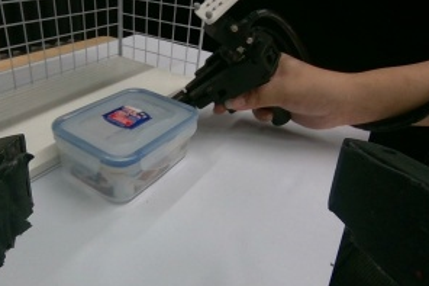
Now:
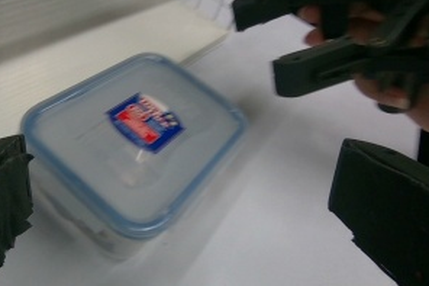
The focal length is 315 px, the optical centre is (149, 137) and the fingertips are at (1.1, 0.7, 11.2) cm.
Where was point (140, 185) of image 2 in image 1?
[121, 142]
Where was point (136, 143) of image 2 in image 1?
[120, 126]
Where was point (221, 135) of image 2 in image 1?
[178, 119]
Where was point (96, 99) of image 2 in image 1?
[97, 110]
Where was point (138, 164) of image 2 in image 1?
[120, 134]
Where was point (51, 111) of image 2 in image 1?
[70, 117]
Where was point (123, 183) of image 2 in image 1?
[111, 142]
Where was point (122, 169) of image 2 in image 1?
[111, 137]
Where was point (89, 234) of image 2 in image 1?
[96, 186]
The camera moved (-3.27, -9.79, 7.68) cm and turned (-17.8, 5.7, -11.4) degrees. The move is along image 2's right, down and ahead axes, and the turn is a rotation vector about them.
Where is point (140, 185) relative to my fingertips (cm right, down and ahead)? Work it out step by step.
Same point in image 1: (121, 142)
Lens distortion: small
With the camera's turn undone = (121, 142) rotated by (17.8, -5.7, 11.4) degrees = (97, 32)
Shift in y = 32 - 185 = -153 px
Pixels from centre = 32 - 137 = -105 px
Depth = (focal length * move down - pixels from centre * move ahead) / shift = (315 * (-9.79) - (-105) * 7.68) / (-153) = (-3083.85 - (-806.4)) / (-153) = -2277.45 / (-153) = 14.9 cm
Right of the camera = (x - centre x) * depth / focal length = (140 - 149) * 14.9 / 315 = -0.4 cm
Down from the camera = (y - centre y) * depth / focal length = (185 - 137) * 14.9 / 315 = 2.3 cm
From the fingertips = (right, down, depth) - fingertips = (-0.4, 2.3, 14.9) - (1.1, 0.7, 11.2) = (-1.5, 1.6, 3.7) cm
Between the fingers? no
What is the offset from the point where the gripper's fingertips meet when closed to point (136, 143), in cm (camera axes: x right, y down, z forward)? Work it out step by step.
Same point in image 1: (120, 126)
Lens distortion: small
With the camera's turn undone = (120, 126) rotated by (17.8, -5.7, 11.4) degrees = (98, 14)
Shift in y = 14 - 143 = -129 px
Pixels from centre = 14 - 137 = -123 px
Depth = (focal length * move down - pixels from centre * move ahead) / shift = (315 * (-9.79) - (-123) * 7.68) / (-129) = (-3083.85 - (-944.64)) / (-129) = -2139.21 / (-129) = 16.6 cm
Right of the camera = (x - centre x) * depth / focal length = (136 - 149) * 16.6 / 315 = -0.7 cm
Down from the camera = (y - centre y) * depth / focal length = (143 - 137) * 16.6 / 315 = 0.3 cm
From the fingertips = (right, down, depth) - fingertips = (-0.7, 0.3, 16.6) - (1.1, 0.7, 11.2) = (-1.8, -0.4, 5.4) cm
Between the fingers? no
